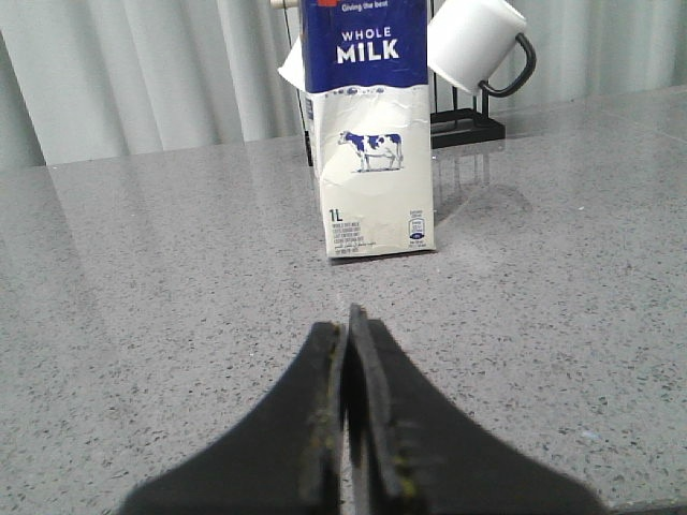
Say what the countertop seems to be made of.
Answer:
It seems to be made of speckled grey stone, such as granite.
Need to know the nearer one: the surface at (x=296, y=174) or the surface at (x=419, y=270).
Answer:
surface at (x=419, y=270)
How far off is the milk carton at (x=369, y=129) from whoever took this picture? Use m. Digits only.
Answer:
0.322
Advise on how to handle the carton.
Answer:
Grip it gently by its sides and keep it upright so that it isn't crushed or spilled.
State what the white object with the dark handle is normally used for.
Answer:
It looks like a mug, which is normally used for drinking hot drinks such as coffee or tea.
